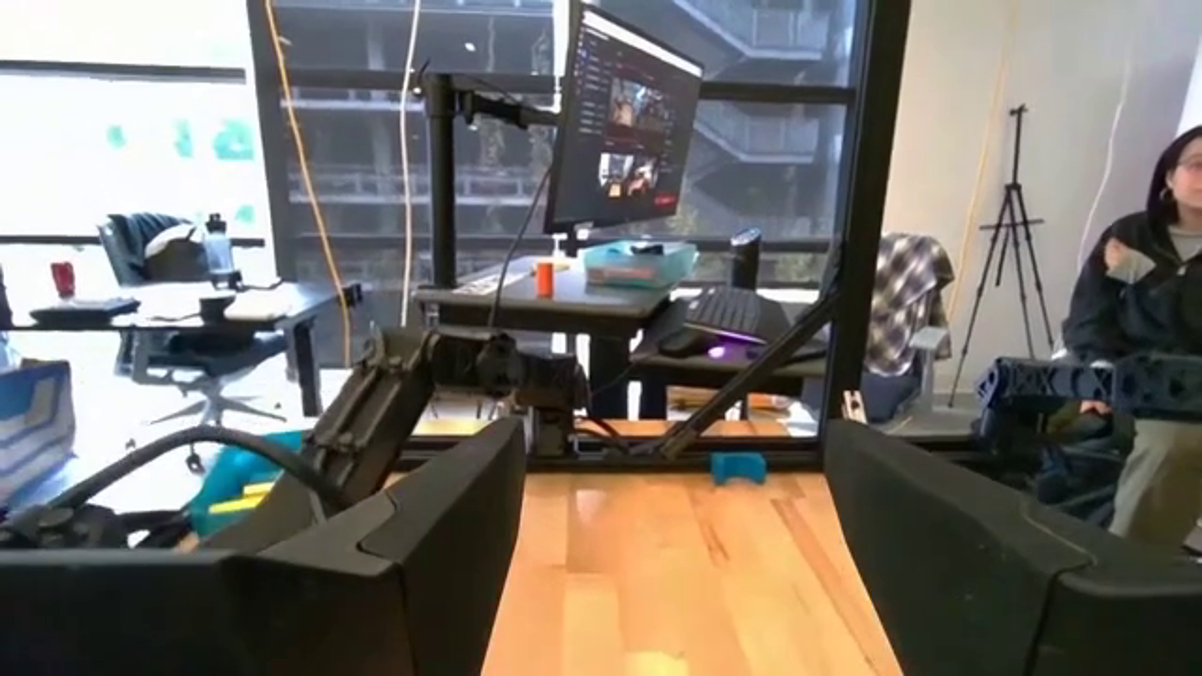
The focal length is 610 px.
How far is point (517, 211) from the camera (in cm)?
318.9
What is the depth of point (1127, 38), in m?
3.10
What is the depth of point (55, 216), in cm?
318.7
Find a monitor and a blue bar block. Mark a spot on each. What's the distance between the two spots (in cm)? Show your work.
Monitor: at (631, 83), depth: about 116.7 cm
Blue bar block: at (733, 466), depth: about 75.6 cm
Offset across the image: about 66.4 cm
Depth offset = 116.7 - 75.6 = 41.1 cm
Straight-line distance = sqrt(offset across the image^2 + depth offset^2) = sqrt(66.4^2 + 41.1^2) = 78.1 cm
